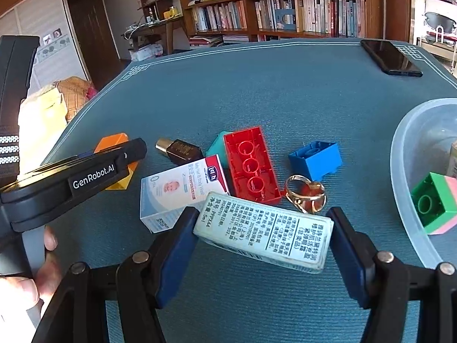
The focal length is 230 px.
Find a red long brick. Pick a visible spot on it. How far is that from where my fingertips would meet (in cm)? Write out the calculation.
Where the fingertips would meet: pixel (264, 215), depth ≈ 12.9 cm
Red long brick: pixel (251, 166), depth ≈ 17.9 cm
Ahead = object depth - fingertip depth = 17.9 - 12.9 = 5.0 cm
Right of the fingertips ≈ -0.9 cm
Down from the fingertips ≈ -2.5 cm
Distance = √(ahead² + right² + down²) = √(5.0² + (-0.9)² + (-2.5)²) = 5.7 cm
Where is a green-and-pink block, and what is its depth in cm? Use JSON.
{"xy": [441, 208], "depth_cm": 10.7}
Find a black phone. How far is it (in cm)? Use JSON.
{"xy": [390, 57], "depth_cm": 35.4}
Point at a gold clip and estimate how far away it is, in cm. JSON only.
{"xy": [306, 195], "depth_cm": 16.2}
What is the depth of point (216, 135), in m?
0.253
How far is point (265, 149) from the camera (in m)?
0.181
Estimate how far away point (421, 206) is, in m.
0.127
